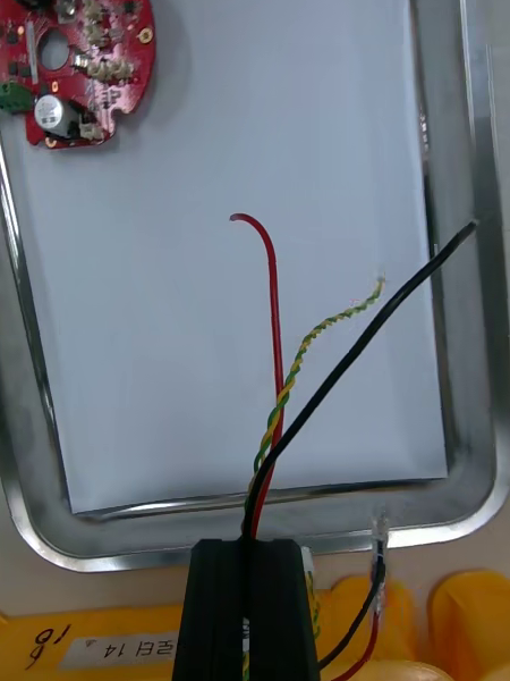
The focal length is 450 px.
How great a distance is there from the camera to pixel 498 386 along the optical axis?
0.679 ft

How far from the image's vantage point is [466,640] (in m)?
0.230

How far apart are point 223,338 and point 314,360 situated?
0.162ft

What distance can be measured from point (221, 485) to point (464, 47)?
0.239 meters

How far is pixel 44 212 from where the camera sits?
232 millimetres

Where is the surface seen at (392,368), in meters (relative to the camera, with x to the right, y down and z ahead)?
(0.072, 0.015, 0.236)

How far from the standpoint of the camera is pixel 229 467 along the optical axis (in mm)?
250

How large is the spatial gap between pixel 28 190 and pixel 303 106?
147mm

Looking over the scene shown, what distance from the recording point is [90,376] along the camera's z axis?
24.6 centimetres

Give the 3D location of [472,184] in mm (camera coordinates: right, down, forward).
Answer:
(94, -67, 192)

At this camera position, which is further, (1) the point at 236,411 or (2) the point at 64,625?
(2) the point at 64,625

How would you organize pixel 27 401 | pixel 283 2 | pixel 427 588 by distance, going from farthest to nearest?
pixel 427 588, pixel 27 401, pixel 283 2

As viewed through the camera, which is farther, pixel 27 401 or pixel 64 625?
pixel 64 625

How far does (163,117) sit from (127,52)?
0.031m

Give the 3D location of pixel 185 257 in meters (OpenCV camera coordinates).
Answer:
(-0.036, -0.043, 0.232)

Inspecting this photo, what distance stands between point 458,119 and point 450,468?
0.171 meters

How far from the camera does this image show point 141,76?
0.204 meters

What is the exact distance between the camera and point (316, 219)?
0.225 m

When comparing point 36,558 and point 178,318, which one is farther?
point 36,558

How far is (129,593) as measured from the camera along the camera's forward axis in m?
0.272

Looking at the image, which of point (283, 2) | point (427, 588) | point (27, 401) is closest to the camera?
point (283, 2)

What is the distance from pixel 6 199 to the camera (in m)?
0.230

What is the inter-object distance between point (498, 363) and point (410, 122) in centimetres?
12.2
